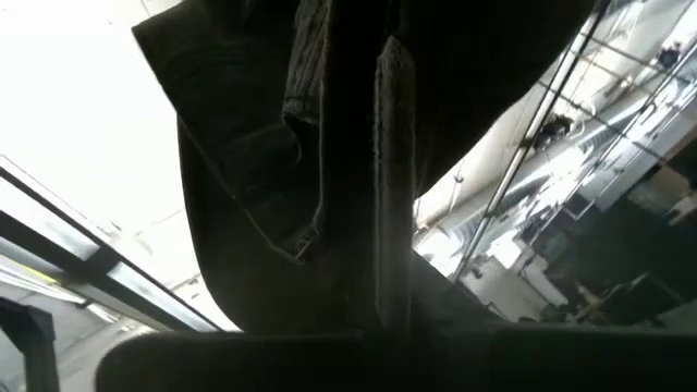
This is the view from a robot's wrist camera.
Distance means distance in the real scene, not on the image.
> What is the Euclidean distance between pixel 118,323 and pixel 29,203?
Around 2.5 meters, point to point.
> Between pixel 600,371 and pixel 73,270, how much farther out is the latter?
Roughly 1.3 meters farther from the camera.
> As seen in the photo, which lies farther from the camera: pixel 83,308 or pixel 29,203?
My answer is pixel 83,308.
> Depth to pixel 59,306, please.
I'd say 2.7 meters.
